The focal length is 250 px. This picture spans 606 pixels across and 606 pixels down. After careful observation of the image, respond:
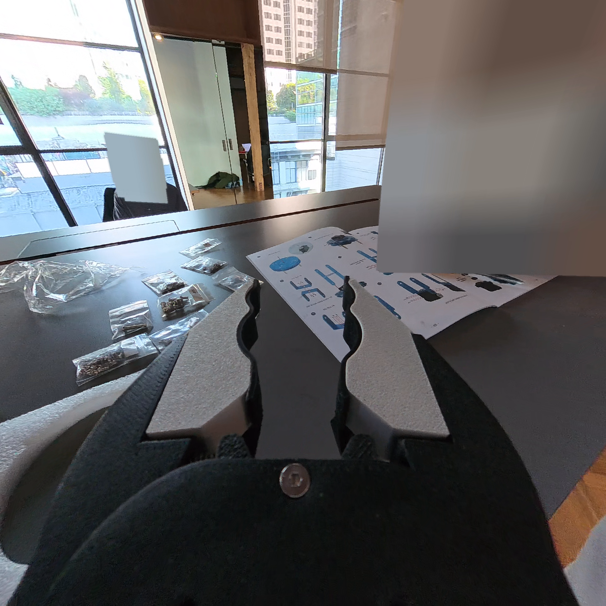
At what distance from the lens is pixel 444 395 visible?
70 mm

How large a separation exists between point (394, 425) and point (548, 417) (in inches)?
7.95

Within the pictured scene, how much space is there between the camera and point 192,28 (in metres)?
2.305

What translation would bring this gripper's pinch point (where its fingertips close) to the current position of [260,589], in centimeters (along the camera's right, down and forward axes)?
(-0.6, 5.7, -11.5)

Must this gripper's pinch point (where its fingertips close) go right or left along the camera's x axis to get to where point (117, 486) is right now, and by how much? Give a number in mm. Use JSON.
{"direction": "left", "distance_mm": 38}

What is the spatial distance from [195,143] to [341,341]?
9.802 feet

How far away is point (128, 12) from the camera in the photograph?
90.59 inches

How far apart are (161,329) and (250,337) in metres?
0.208

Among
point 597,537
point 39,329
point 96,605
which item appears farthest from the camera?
point 39,329

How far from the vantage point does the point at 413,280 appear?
12.48 inches

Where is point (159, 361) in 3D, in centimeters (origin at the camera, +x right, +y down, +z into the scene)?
(-4.6, 1.9, 8.2)

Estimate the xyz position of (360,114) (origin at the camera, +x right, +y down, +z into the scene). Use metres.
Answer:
(0.824, -2.697, 3.637)

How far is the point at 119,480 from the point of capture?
0.054 metres

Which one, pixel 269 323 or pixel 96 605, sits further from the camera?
pixel 269 323

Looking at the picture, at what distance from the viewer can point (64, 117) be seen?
95.44 inches

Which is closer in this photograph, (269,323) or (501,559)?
(501,559)

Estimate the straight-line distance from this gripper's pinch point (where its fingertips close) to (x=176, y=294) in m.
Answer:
0.220

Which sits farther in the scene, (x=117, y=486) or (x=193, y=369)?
(x=193, y=369)

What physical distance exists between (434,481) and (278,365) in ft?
0.593

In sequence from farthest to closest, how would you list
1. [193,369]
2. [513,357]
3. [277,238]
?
[277,238], [513,357], [193,369]

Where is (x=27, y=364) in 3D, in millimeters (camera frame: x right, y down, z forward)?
(-252, 56, 232)

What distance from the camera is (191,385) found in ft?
0.243

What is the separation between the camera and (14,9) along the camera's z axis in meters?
2.014

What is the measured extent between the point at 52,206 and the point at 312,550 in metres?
3.881

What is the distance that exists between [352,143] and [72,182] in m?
3.543

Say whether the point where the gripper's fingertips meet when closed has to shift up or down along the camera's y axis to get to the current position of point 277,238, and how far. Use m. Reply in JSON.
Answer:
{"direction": "up", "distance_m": 0.107}

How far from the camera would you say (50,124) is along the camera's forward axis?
2.402m
